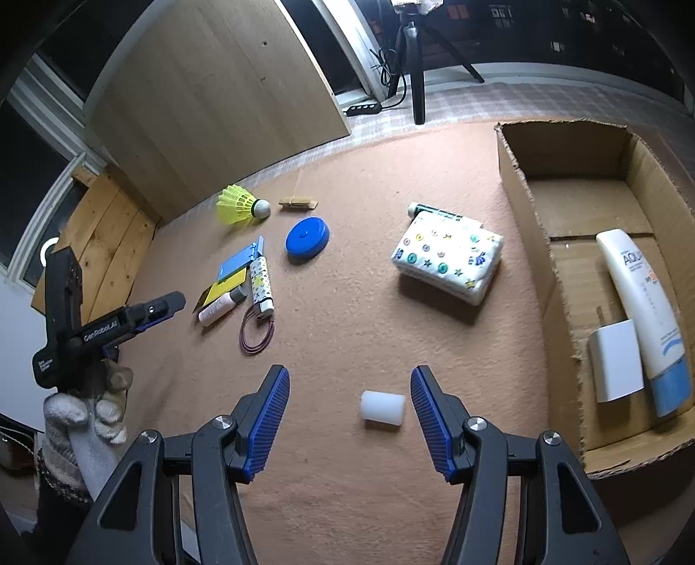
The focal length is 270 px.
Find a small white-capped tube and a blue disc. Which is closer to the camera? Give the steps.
Small white-capped tube: pixel (380, 407), depth ≈ 17.5 cm
Blue disc: pixel (307, 238), depth ≈ 27.7 cm
Comparison: 17.5 < 27.7
Closer: small white-capped tube
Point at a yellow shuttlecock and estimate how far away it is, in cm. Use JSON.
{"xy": [237, 204], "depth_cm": 34.3}
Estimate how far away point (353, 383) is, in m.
0.204
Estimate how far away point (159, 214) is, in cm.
59.1
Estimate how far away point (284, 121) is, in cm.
36.1
